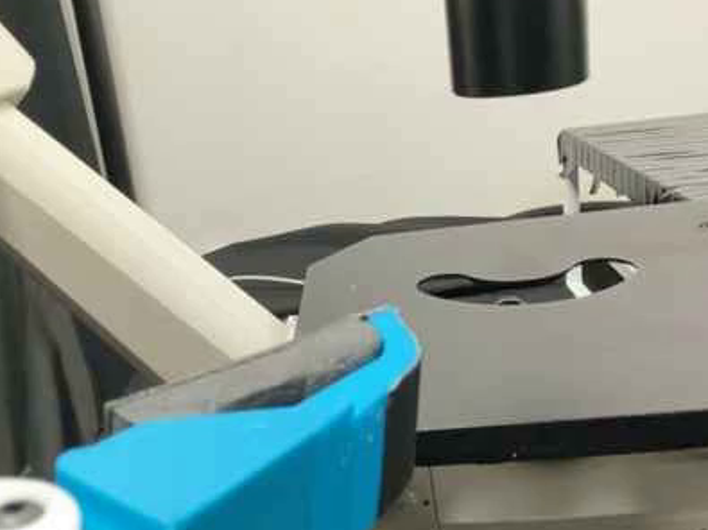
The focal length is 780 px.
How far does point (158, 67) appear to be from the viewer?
3.649ft

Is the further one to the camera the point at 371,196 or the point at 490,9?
the point at 371,196

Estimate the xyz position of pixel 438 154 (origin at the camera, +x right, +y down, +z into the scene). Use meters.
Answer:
(0.120, -0.159, 1.127)

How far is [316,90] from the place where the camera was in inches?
43.49

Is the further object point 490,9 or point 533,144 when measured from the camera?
point 533,144

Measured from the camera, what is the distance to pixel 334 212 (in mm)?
1169

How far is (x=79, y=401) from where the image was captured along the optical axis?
1.16m

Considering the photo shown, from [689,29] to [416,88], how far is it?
1.162 ft

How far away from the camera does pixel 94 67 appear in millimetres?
1103

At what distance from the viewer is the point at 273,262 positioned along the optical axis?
0.88 meters

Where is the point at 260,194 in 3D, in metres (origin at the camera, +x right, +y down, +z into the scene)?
(-0.141, -0.107, 1.170)

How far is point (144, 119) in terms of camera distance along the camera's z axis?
1142mm

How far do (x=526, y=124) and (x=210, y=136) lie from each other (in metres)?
0.45

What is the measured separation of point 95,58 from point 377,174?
1.446 ft

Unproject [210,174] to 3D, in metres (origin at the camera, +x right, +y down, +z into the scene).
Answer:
(-0.216, -0.137, 1.164)

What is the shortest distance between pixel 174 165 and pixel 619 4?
65.7 cm

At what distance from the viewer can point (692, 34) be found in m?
1.04

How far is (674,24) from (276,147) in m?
0.56

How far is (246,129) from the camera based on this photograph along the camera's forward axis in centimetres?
113.3

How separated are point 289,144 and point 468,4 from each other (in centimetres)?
90.1
